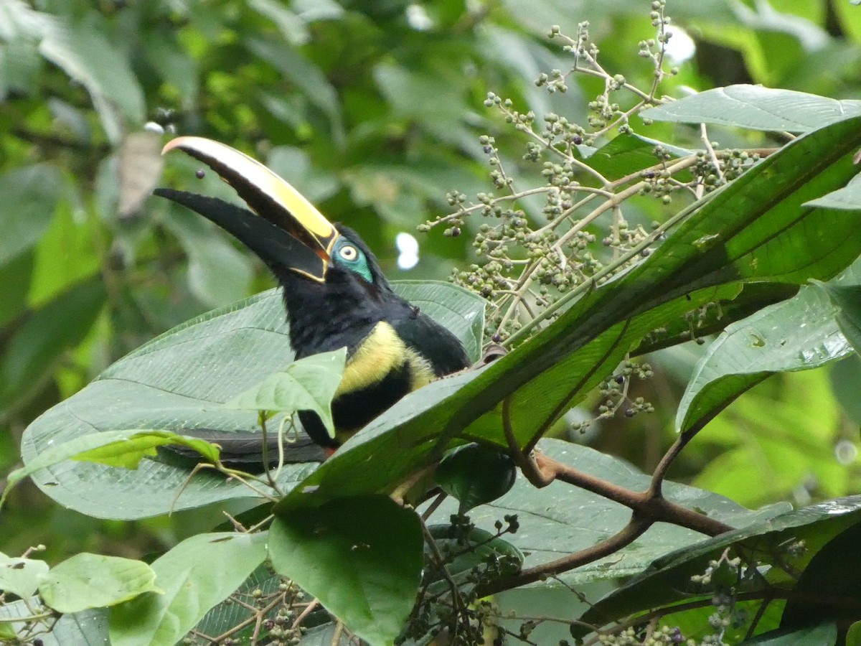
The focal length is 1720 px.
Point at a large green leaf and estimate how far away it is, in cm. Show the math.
Pixel: (197, 403)
Endpoints: (35, 475), (462, 289)
Size in the image = √((462 − 35)² + (475 − 289)²) = 466 px
True size ≈ 27.5 cm
Distance from the camera = focal length × true size / size in the image = 1720 × 27.5 / 466 = 101.5 cm
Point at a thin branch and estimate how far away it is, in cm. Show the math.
Pixel: (571, 559)
Endpoints: (478, 595), (654, 521)
Size in the image = √((654 − 478)² + (595 − 521)²) = 191 px
True size ≈ 9.6 cm
Distance from the camera = focal length × true size / size in the image = 1720 × 9.6 / 191 = 86.5 cm
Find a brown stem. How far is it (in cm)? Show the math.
Pixel: (633, 498)
Endpoints: (535, 460), (730, 530)
Size in the image = √((730 − 535)² + (530 − 460)²) = 207 px
True size ≈ 10.4 cm
Distance from the camera = focal length × true size / size in the image = 1720 × 10.4 / 207 = 86.4 cm
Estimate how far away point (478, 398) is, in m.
0.80
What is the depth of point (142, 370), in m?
1.02
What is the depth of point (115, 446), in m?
0.79
